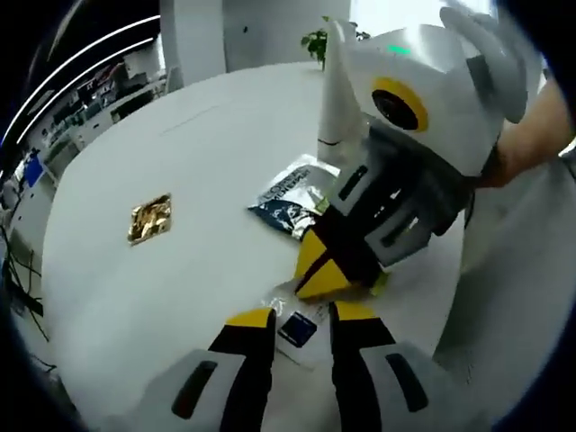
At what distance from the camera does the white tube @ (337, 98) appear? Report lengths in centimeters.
17.2
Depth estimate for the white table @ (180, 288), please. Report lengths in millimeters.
140
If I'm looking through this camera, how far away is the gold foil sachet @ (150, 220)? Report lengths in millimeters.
186
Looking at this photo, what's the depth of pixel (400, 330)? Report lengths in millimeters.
117
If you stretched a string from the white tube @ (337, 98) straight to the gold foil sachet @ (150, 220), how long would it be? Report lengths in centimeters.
25.7
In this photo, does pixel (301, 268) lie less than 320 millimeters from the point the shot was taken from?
yes
